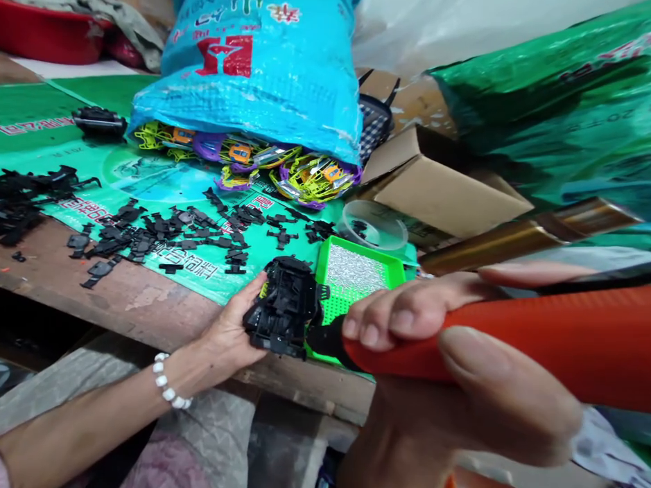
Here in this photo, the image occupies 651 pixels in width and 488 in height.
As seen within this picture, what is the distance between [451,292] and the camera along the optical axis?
116 mm

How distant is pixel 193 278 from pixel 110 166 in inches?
12.04

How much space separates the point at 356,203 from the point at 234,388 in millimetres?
489

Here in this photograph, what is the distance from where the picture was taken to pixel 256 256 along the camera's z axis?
32.6 cm

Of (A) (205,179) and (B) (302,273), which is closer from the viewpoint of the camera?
(B) (302,273)

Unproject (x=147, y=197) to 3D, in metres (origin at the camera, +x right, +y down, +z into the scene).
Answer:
(-0.281, -0.101, 0.284)

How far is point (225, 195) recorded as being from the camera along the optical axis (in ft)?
1.238

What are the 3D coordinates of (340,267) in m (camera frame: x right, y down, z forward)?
(0.022, 0.053, 0.391)

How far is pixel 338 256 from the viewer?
1.328ft

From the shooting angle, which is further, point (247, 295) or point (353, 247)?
point (353, 247)

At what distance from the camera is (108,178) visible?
264 millimetres

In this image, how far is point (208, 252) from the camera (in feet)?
0.935

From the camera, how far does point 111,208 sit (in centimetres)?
23.8

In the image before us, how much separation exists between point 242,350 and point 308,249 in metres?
0.244

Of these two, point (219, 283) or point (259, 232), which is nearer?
point (219, 283)

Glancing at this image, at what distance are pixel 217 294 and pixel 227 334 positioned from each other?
0.090m

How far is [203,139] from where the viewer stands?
334mm

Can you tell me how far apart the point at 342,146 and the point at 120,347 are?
0.638 metres

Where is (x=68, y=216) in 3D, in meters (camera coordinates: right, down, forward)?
(-0.329, -0.049, 0.196)

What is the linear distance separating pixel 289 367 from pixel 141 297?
0.209 m

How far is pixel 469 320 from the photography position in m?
0.111
